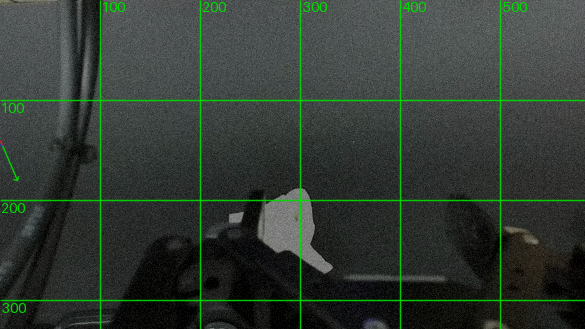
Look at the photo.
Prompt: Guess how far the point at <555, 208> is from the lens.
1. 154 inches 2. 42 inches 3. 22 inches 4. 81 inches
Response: 3.

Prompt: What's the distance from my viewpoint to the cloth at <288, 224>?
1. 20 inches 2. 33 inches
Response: 1.

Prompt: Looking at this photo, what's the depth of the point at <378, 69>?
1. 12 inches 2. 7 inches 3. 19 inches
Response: 3.

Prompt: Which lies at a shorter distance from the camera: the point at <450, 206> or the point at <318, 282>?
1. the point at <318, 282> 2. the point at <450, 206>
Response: 1.

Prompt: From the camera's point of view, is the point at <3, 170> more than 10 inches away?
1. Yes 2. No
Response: 1.

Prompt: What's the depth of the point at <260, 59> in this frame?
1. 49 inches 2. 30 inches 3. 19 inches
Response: 3.

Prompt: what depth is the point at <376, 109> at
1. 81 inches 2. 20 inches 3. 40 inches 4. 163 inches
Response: 2.

